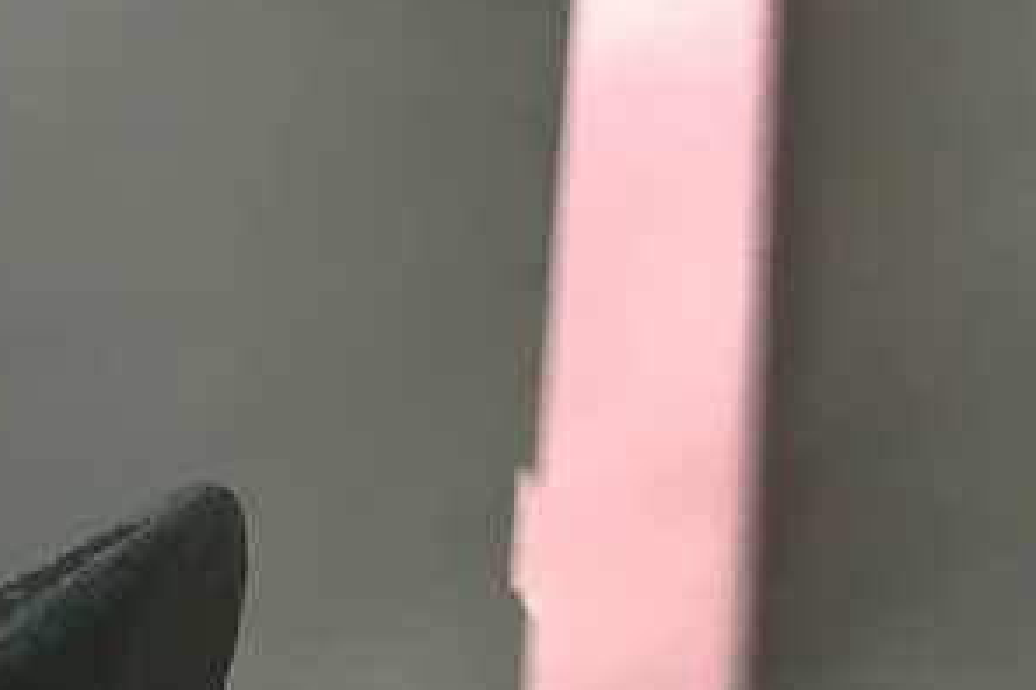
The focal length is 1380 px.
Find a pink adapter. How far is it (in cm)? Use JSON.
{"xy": [638, 495], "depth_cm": 16.3}
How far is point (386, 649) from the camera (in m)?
0.22
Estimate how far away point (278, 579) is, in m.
0.22
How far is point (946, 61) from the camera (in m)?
0.22
